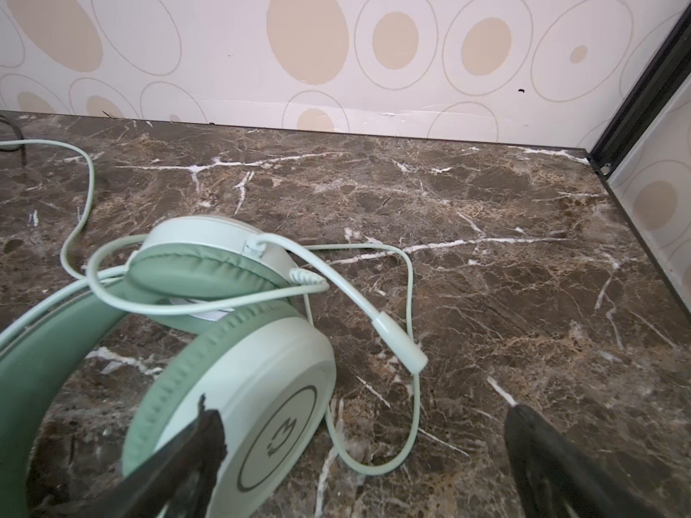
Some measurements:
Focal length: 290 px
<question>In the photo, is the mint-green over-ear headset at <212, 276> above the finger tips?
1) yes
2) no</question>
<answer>1) yes</answer>
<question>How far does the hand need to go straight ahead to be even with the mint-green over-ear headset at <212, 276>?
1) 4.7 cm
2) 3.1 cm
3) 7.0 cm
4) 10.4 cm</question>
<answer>3) 7.0 cm</answer>
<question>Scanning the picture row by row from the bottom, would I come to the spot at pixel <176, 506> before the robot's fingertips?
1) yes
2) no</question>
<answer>1) yes</answer>
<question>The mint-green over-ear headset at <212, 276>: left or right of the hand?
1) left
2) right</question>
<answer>1) left</answer>
